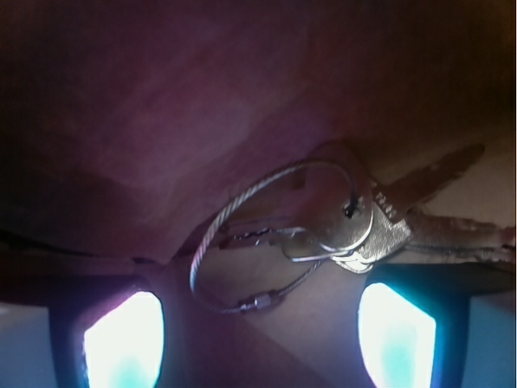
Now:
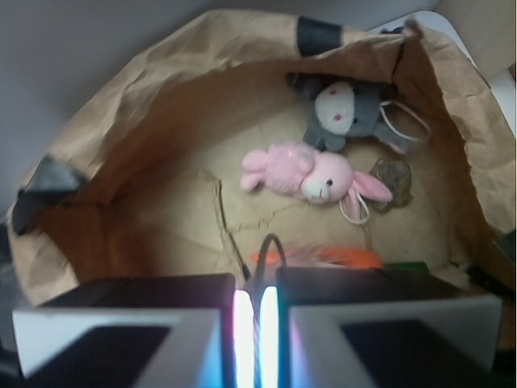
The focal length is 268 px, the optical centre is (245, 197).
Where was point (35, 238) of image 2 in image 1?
moved
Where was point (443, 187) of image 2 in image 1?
out of view
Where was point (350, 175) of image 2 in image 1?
out of view
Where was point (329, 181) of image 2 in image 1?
out of view
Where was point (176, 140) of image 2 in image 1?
[351, 119]
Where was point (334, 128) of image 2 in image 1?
out of view
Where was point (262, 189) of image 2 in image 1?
out of view
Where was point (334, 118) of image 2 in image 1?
out of view
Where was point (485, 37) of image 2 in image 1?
out of view
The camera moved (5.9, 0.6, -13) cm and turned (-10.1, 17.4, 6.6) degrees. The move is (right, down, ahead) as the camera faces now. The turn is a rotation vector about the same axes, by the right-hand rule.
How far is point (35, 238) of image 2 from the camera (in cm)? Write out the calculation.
Same point in image 1: it moved, so can't triangulate
Estimated depth ≈ 11.2 cm
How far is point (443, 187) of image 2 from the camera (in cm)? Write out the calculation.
Same point in image 1: out of view, so can't triangulate
Estimated depth ≈ 18.8 cm
